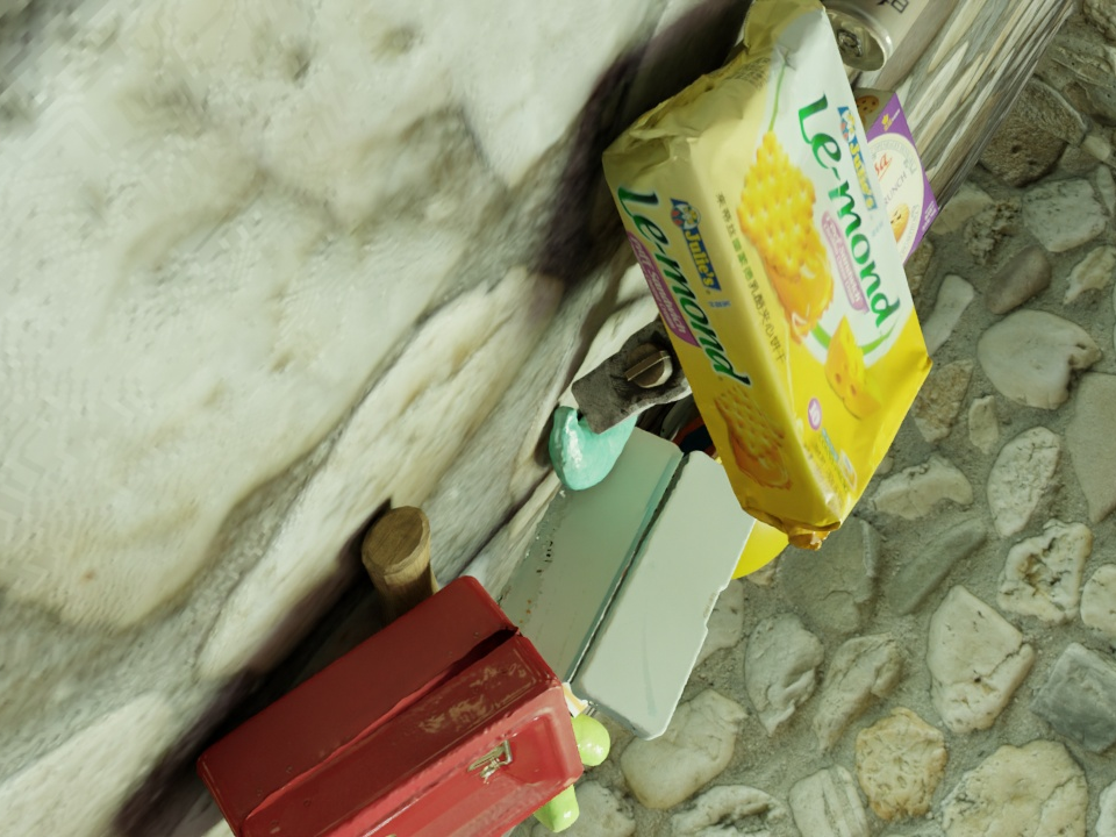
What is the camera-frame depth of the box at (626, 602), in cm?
71.0
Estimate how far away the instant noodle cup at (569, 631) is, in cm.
87.5
